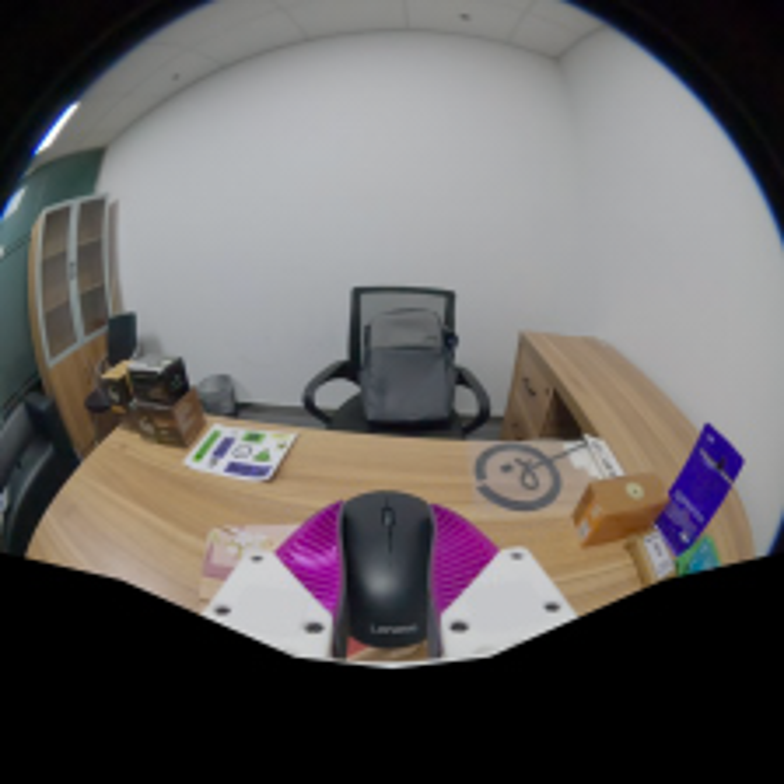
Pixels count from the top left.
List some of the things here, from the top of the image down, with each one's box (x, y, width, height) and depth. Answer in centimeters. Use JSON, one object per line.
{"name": "black office chair", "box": [304, 287, 186, 151], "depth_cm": 119.3}
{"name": "gray backpack", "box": [360, 308, 98, 119], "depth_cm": 107.0}
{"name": "black and brown box", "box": [130, 354, 59, 52], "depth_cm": 43.4}
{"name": "gray trash bin", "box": [196, 374, 42, 42], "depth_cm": 177.8}
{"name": "brown cardboard box", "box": [133, 388, 73, 56], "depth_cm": 49.4}
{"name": "brown cardboard box", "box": [574, 472, 94, 74], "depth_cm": 30.3}

